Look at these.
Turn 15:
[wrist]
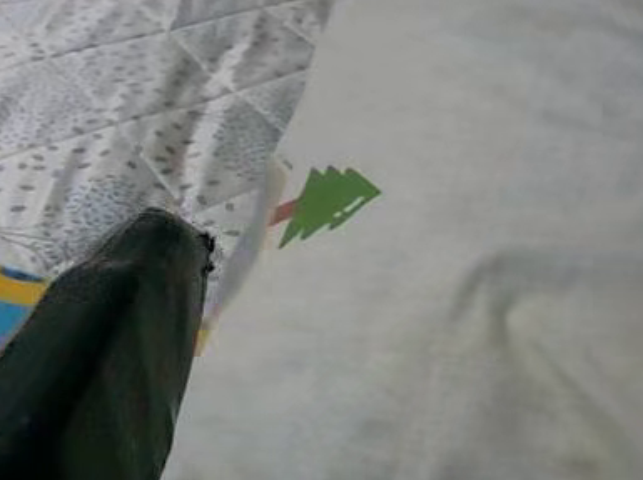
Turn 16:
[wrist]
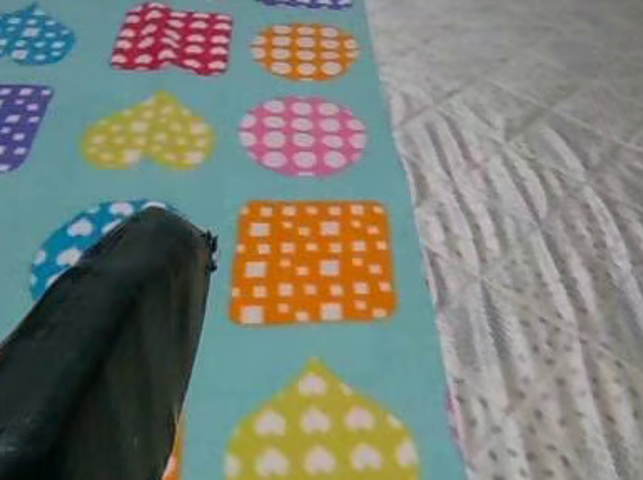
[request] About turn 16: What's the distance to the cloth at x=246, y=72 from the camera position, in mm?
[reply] 763 mm
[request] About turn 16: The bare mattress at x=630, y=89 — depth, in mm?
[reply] 797 mm
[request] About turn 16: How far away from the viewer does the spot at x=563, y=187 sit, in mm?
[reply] 663 mm
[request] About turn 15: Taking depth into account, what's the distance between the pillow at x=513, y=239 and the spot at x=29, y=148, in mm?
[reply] 352 mm
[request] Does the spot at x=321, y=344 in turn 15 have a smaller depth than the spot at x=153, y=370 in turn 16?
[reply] no
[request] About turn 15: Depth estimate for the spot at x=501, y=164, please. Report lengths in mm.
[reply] 231 mm
